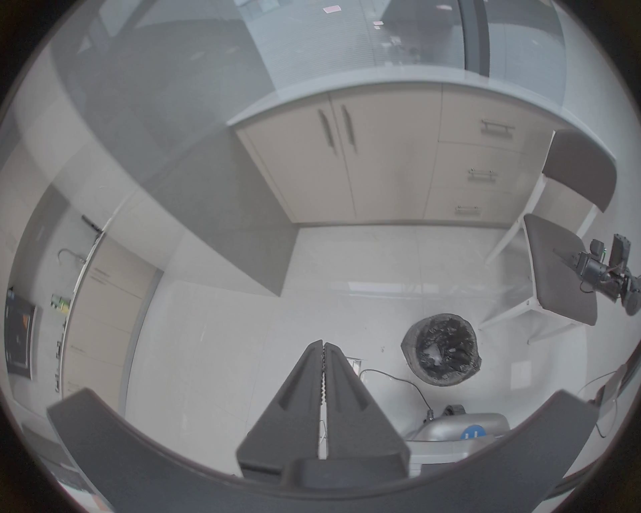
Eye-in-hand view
1. Give me the direct distance from the point at x=349, y=324 to the point at x=230, y=158. (in cm)
91.5 cm
2. Quick one: depth of the point at x=230, y=158? (in cm)
59.4 cm
3. How far back from the lens is the point at x=349, y=324? (in cm)
81.1 cm
